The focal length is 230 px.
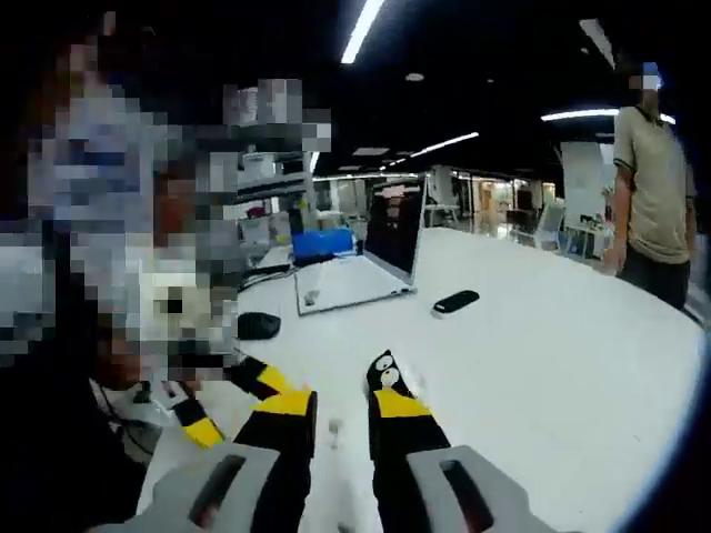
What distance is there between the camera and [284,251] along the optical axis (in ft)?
3.93

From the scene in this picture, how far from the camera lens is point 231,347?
18.4 cm

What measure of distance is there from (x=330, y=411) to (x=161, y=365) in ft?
0.58

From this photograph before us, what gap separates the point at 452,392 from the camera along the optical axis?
0.23 meters

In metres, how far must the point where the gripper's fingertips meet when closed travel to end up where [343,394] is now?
0.15

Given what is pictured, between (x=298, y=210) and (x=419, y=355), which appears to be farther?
(x=298, y=210)

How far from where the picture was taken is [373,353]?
1.059ft

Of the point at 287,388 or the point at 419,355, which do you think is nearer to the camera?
the point at 287,388

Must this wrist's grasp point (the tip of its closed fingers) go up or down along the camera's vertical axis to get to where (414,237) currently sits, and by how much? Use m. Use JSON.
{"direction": "up", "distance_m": 0.148}

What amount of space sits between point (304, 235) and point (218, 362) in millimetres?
885

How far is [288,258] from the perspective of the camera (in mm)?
1024

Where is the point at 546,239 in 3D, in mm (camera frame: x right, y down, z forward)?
(1739, -366, 1469)

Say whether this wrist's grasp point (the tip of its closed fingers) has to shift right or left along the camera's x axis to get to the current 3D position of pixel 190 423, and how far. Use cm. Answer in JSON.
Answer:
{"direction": "left", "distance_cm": 12.3}

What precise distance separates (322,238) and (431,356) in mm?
790

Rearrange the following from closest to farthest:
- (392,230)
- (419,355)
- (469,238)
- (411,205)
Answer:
(419,355), (411,205), (392,230), (469,238)

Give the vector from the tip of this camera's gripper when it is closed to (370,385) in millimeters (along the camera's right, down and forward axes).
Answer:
(14, 59, 109)

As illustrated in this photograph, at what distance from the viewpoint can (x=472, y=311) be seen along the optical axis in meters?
0.39

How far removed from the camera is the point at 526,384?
0.20 meters

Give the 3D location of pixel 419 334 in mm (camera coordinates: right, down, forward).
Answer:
(115, 85, 352)

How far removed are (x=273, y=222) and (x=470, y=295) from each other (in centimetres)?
185.8

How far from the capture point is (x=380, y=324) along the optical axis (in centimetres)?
39.8

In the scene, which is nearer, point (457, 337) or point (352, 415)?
point (352, 415)

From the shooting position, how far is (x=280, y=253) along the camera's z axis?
1158mm

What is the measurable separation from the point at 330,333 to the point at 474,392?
0.813ft

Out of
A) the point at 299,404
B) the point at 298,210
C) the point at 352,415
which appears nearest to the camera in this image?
the point at 299,404

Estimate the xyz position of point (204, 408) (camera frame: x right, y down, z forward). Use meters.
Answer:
(-0.182, 0.164, 0.228)

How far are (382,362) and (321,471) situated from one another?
13.7cm
